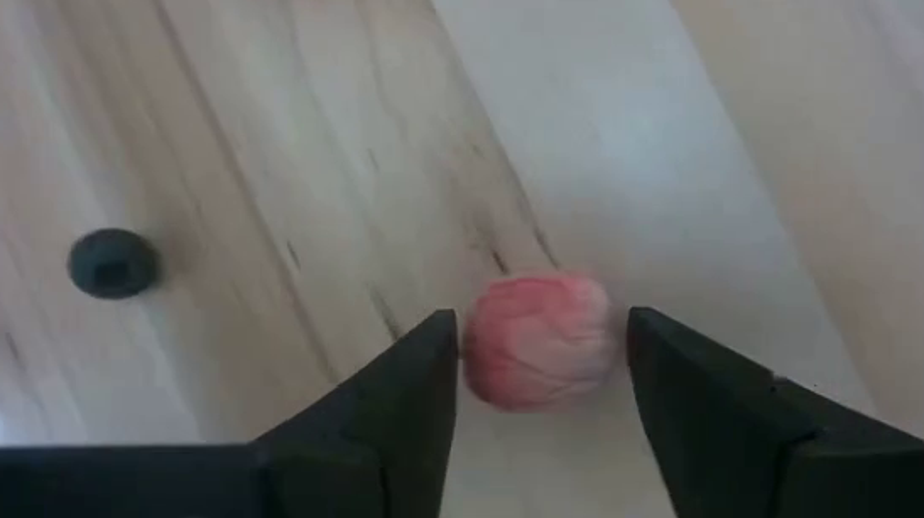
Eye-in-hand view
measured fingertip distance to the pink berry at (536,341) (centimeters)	1.8
